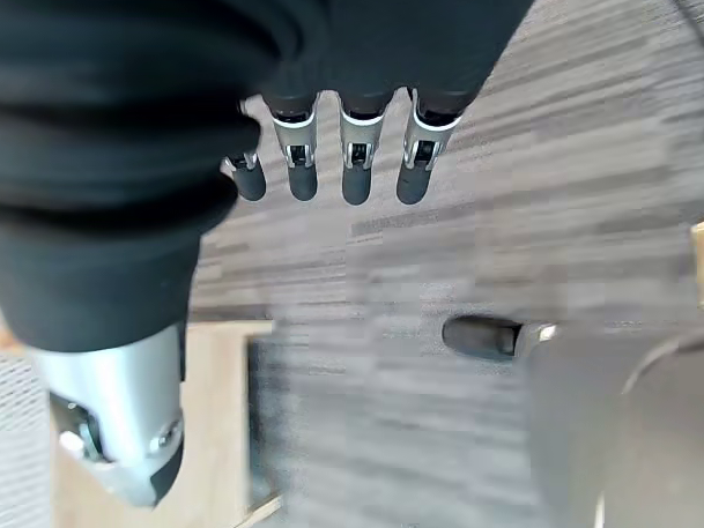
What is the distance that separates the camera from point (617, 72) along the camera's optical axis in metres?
0.571

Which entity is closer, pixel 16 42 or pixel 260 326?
pixel 16 42

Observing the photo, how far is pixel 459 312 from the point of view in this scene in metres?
0.623

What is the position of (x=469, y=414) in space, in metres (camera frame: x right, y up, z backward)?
(0.191, -0.245, -0.595)

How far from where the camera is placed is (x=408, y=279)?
67.4 cm

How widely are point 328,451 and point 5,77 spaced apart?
2.579 ft

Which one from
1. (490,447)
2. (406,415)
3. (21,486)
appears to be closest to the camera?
(21,486)

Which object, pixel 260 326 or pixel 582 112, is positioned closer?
pixel 582 112

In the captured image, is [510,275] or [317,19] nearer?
[317,19]

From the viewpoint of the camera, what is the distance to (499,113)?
637 millimetres

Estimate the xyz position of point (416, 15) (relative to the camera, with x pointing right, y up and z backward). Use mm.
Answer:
(12, 46, -72)

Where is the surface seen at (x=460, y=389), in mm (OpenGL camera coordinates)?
(180, -209, -607)

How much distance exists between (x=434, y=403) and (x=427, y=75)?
0.617 m

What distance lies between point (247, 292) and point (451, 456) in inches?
22.15

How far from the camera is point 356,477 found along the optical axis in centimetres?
68.2

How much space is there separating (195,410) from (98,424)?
2.172ft

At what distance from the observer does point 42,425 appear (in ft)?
1.455

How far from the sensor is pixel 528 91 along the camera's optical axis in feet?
2.037

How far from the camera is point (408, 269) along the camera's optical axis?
67.6 cm

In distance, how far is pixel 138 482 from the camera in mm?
70

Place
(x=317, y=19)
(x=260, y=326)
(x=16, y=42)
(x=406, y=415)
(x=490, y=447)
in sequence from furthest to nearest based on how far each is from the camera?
(x=260, y=326), (x=406, y=415), (x=490, y=447), (x=317, y=19), (x=16, y=42)

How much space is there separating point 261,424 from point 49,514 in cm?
42.7

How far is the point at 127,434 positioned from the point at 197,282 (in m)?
1.013
